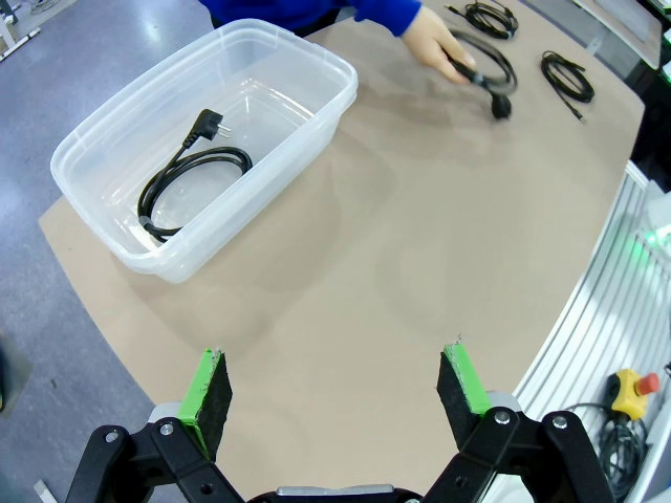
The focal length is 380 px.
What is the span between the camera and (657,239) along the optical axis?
0.70 meters

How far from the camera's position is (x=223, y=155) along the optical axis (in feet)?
1.52

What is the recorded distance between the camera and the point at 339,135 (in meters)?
0.51

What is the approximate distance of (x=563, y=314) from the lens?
23.98 inches

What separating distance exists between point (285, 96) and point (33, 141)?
1847 millimetres

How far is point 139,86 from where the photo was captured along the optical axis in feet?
1.24

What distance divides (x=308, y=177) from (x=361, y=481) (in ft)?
1.20

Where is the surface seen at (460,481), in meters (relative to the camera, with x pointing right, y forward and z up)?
(0.029, 0.073, -0.051)

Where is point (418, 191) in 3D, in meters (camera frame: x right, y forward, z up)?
(0.111, 0.491, 0.088)

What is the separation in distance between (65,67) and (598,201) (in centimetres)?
262.8

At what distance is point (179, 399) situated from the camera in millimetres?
359

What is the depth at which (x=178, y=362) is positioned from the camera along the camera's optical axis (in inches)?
14.73

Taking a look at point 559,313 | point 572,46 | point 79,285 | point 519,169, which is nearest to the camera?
point 79,285

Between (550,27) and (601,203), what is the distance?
0.58 m

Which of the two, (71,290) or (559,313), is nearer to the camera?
(559,313)

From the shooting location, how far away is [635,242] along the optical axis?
70.7 cm

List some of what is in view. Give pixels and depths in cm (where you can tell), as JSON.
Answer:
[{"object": "clear plastic bin", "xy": [315, 63]}, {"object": "plug", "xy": [207, 125], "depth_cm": 44.0}, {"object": "red button", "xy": [651, 383], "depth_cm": 46.7}]

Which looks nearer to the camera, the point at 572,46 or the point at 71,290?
the point at 572,46
